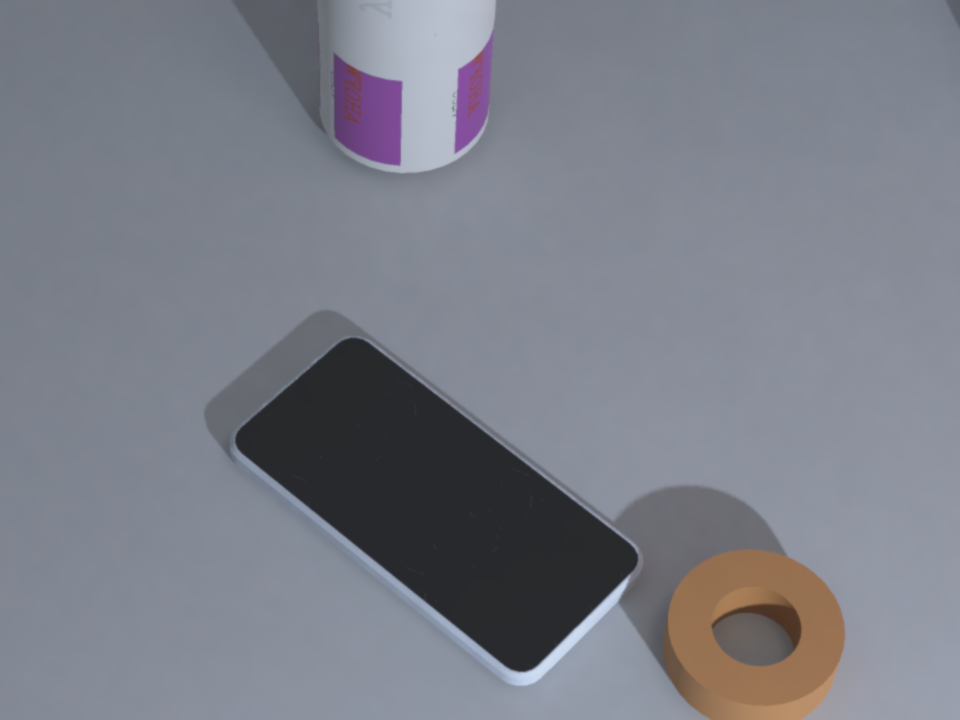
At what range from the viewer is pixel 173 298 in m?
1.037

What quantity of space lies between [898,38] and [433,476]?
30.1 cm

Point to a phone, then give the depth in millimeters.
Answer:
[437,509], 978 millimeters

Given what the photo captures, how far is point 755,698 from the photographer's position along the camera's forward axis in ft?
3.039

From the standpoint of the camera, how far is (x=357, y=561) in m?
0.970

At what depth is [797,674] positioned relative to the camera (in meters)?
0.932

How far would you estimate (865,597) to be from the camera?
3.192 ft

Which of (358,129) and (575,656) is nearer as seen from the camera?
(575,656)

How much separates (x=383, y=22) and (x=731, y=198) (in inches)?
6.69

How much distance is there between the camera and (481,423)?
101.0 centimetres

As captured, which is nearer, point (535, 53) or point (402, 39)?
point (402, 39)

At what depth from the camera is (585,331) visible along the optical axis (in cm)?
103.6

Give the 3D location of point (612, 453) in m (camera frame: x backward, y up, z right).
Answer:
(-1.004, -0.035, 0.050)

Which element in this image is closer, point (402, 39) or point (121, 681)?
point (121, 681)

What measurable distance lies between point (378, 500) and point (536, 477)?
2.34 inches

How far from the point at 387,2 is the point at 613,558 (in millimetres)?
222

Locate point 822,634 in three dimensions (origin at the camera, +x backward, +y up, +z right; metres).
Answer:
(-0.942, -0.097, 0.121)

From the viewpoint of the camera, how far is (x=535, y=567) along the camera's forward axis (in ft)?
3.167
